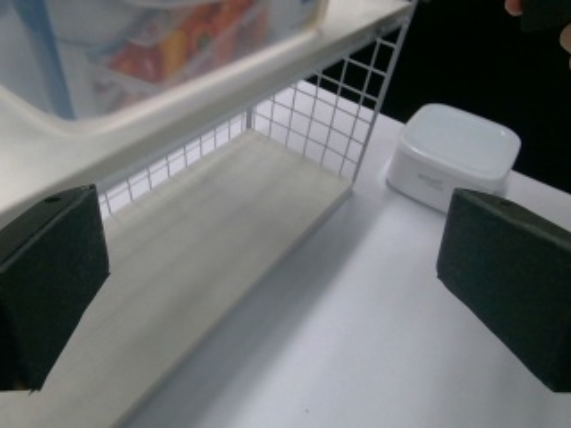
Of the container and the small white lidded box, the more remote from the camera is the small white lidded box.
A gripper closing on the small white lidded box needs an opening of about 11.0 centimetres.
